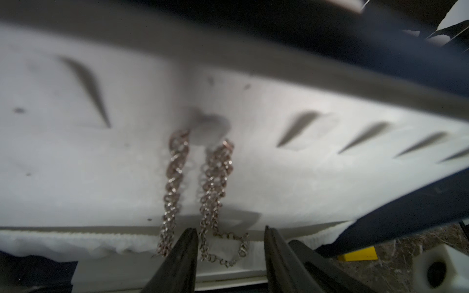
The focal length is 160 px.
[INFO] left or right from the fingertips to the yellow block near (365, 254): Right.
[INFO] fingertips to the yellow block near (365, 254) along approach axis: 3 inches.
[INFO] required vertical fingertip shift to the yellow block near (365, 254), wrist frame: Down by 6 inches.
